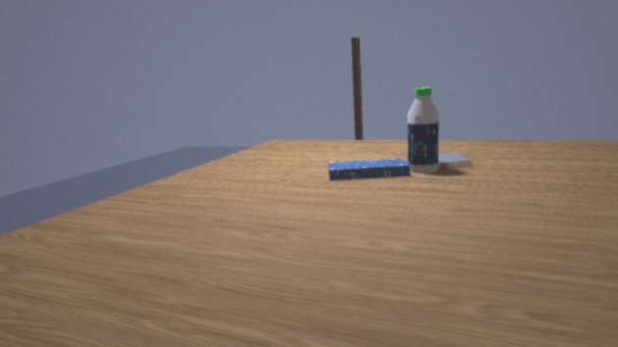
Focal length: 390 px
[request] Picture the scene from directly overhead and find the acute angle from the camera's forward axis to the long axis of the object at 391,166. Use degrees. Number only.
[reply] 87
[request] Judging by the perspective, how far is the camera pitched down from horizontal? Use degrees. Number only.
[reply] 14
